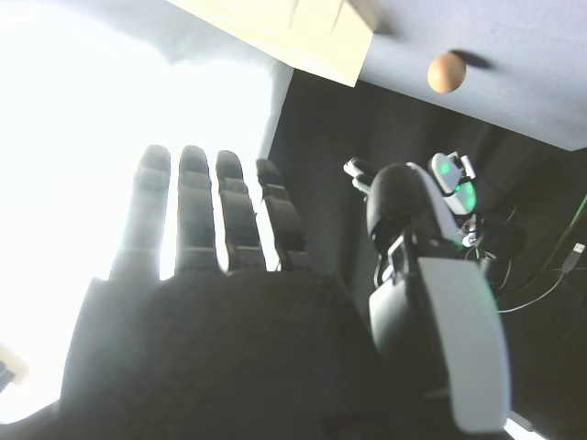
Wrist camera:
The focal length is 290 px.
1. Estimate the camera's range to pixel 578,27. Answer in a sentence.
The camera is 18.2 centimeters from pixel 578,27.
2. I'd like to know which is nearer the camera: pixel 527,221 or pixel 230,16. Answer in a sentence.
Pixel 230,16 is in front.
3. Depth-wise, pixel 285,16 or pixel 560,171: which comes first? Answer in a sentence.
Pixel 285,16 is closer to the camera.
